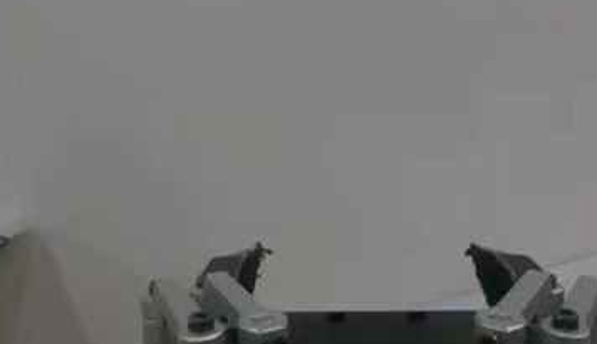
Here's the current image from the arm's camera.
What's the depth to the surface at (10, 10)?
65.5 centimeters
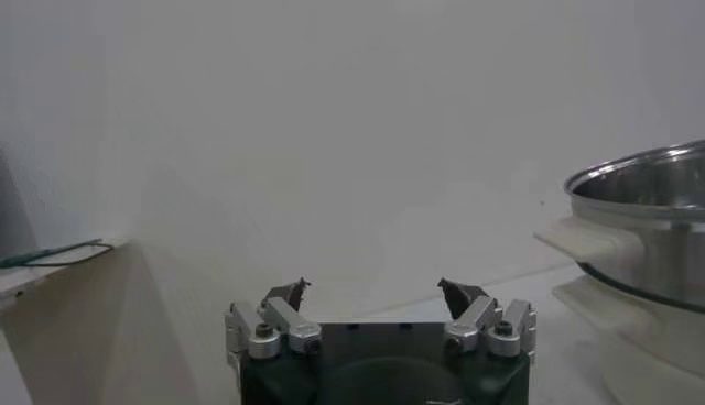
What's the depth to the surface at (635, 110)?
66.4 centimeters
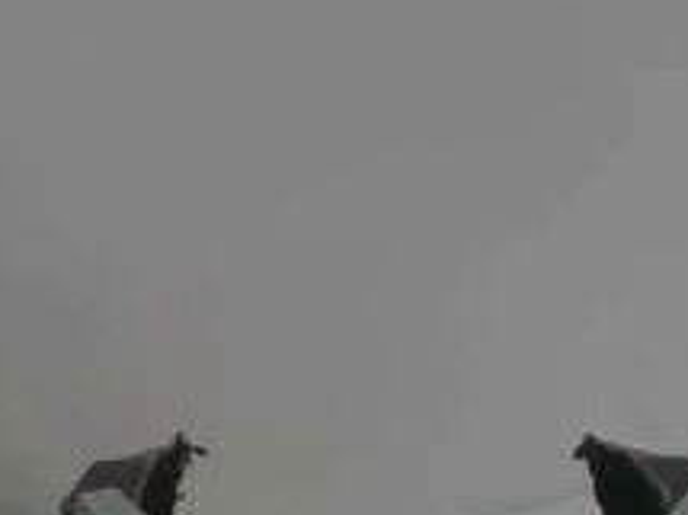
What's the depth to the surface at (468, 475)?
71.8 centimeters
